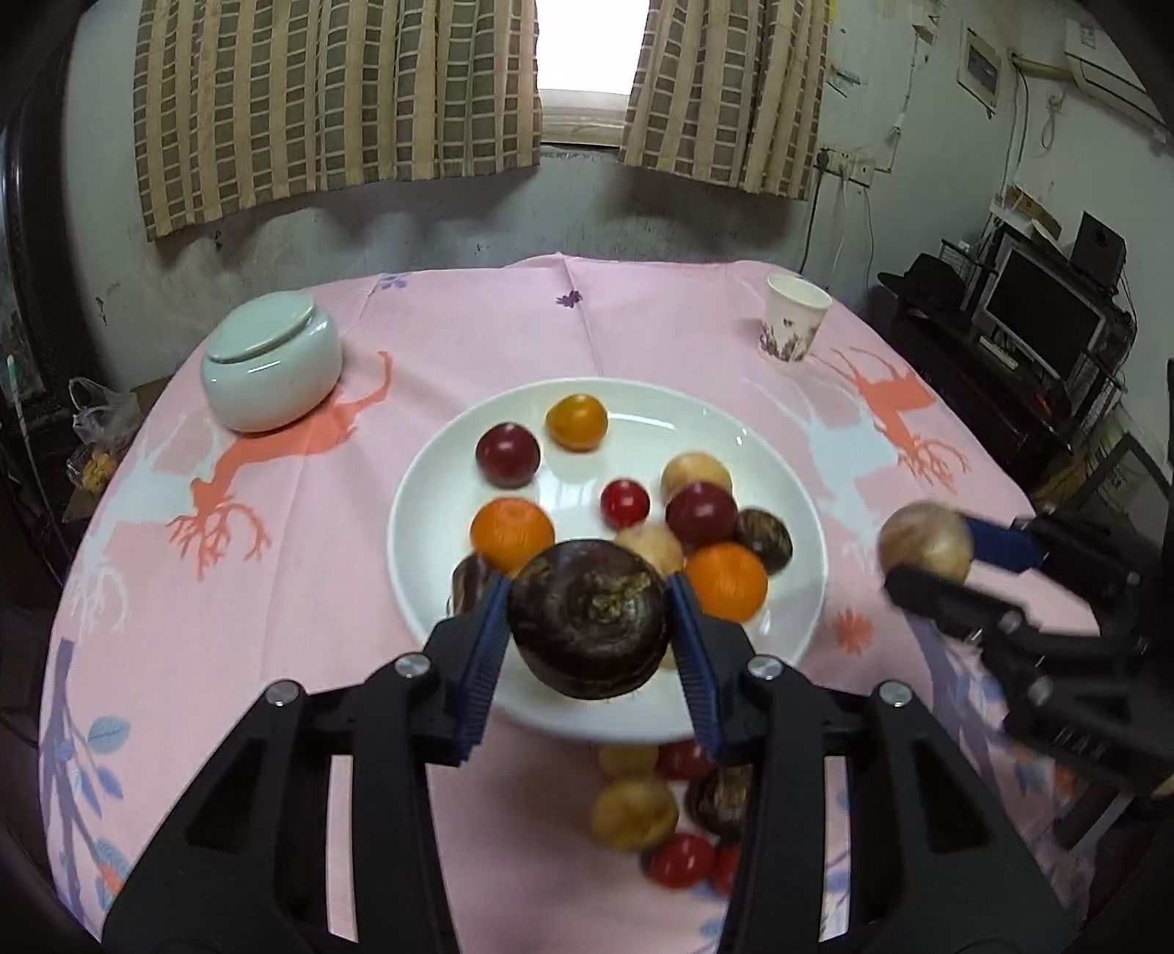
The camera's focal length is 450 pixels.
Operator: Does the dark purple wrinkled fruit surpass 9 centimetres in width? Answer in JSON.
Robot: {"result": false}
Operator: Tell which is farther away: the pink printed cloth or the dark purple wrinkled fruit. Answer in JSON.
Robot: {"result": "pink printed cloth"}
